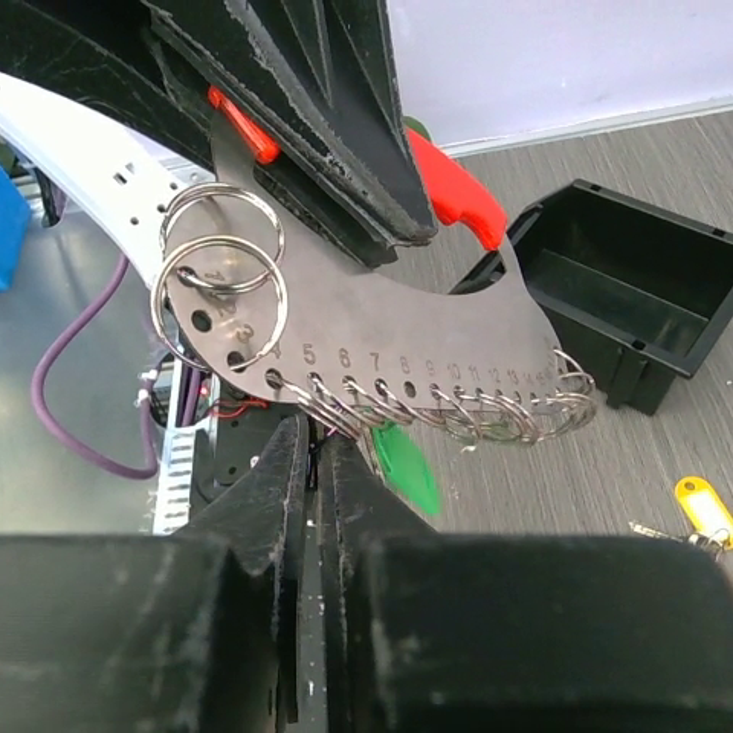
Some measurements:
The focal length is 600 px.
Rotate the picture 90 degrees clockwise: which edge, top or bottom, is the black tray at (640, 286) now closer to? Bottom.
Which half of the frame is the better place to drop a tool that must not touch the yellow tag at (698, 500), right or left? Left.
